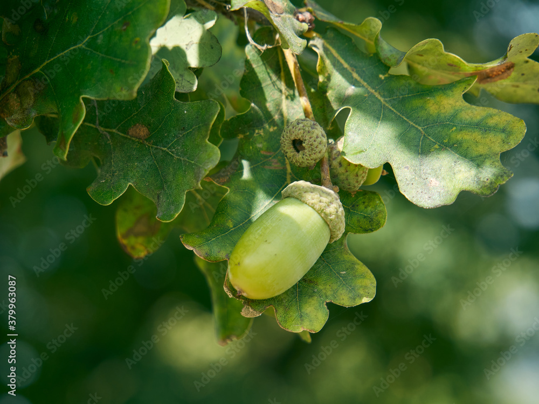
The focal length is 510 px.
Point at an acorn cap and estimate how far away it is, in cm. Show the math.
Pixel: (320, 204)
Endpoints: (293, 182), (344, 225)
Size in the image = √((344 - 293)² + (225 - 182)²) = 67 px
Real size ≈ 1.4 cm
Distance = focal length · real size / size in the image = 510 · 1.4 / 67 = 10.7 cm
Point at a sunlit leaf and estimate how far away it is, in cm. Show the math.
Pixel: (265, 190)
Endpoints: (248, 46), (322, 326)
Size in the image = √((322 - 248)² + (326 - 46)²) = 290 px
Real size ≈ 6.7 cm
Distance = focal length · real size / size in the image = 510 · 6.7 / 290 = 11.8 cm
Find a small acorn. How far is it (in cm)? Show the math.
Pixel: (286, 241)
Endpoints: (237, 293), (332, 192)
Size in the image = √((332 - 237)² + (293 - 192)²) = 139 px
Real size ≈ 2.7 cm
Distance = focal length · real size / size in the image = 510 · 2.7 / 139 = 9.9 cm
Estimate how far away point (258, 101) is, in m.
0.125
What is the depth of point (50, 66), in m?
0.108
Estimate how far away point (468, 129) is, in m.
0.112
